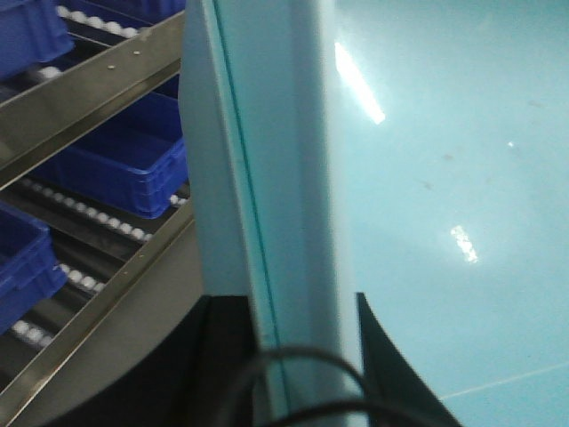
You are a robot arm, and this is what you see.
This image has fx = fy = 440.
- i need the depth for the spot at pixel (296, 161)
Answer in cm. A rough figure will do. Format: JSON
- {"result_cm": 8}
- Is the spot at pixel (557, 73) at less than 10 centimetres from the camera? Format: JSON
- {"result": false}
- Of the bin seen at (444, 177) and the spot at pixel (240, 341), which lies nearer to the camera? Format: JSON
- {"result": "spot at pixel (240, 341)"}
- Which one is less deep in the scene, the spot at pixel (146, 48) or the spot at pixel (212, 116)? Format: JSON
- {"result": "spot at pixel (212, 116)"}
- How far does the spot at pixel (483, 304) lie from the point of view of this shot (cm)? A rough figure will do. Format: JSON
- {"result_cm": 19}
